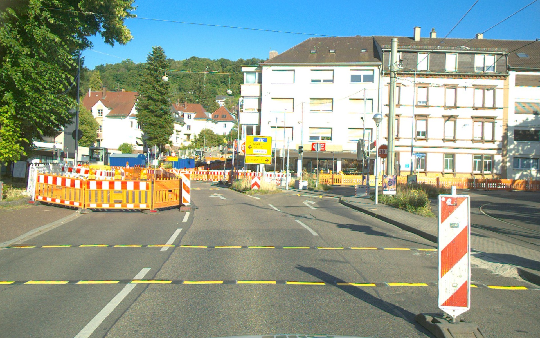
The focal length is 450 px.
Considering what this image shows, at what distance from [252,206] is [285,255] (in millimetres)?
10573

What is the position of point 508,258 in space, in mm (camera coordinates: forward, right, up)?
(7792, 4010, -1503)

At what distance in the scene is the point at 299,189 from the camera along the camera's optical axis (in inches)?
1255

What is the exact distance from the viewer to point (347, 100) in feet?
159

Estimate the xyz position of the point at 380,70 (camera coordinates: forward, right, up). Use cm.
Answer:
(4777, 1114, 956)

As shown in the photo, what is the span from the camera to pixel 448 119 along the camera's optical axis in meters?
47.7

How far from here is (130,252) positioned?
322 inches

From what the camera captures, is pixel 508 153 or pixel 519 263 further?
pixel 508 153

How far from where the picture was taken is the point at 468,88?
47724 mm

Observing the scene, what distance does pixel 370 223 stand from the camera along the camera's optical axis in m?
13.2

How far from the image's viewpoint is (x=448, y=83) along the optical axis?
1881 inches

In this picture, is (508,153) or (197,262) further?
(508,153)

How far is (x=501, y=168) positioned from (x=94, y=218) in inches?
1766

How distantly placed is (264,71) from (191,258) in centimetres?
4363

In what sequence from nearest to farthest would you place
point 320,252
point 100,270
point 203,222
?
point 100,270
point 320,252
point 203,222

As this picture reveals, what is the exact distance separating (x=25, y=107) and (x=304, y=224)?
11220 millimetres

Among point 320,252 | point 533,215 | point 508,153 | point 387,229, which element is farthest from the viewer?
point 508,153

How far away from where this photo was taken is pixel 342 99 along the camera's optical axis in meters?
48.4

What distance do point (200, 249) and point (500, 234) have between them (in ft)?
27.7

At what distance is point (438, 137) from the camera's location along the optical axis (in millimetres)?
47726

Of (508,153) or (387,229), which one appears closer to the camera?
(387,229)

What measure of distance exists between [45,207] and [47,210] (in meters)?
0.73

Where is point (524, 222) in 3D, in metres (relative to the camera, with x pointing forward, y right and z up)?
(15.53, 8.54, -1.85)
